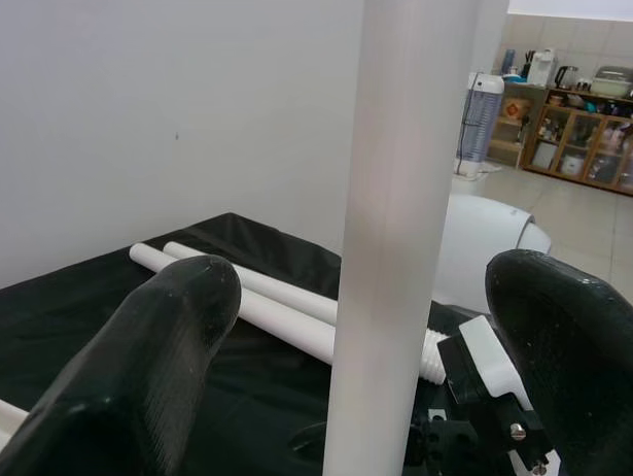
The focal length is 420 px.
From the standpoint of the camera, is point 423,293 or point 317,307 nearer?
point 423,293

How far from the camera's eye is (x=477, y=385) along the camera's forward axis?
0.214 metres

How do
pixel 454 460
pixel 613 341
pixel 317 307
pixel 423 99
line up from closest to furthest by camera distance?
1. pixel 613 341
2. pixel 423 99
3. pixel 454 460
4. pixel 317 307

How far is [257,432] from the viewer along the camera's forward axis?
35.0 centimetres

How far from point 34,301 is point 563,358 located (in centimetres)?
54.5

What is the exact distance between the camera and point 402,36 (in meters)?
0.105

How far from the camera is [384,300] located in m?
0.125

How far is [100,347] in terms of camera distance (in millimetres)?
62

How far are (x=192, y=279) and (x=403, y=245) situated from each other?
61 mm

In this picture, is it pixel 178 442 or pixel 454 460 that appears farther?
pixel 454 460

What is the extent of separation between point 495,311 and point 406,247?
3.1cm

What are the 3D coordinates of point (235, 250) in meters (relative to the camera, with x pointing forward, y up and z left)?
(0.616, -0.019, 0.119)

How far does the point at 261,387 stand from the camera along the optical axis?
1.281 ft

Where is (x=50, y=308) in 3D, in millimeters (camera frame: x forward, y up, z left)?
(466, -78, 295)

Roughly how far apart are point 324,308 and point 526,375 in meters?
0.355

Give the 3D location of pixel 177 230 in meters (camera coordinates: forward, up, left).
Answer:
(0.671, 0.012, 0.222)

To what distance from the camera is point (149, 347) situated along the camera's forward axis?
0.063 meters

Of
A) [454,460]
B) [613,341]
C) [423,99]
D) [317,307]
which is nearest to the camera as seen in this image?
[613,341]

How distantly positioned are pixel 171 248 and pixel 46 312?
157 mm

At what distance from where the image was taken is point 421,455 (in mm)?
248

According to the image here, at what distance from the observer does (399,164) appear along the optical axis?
112 mm

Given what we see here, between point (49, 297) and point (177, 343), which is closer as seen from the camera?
point (177, 343)
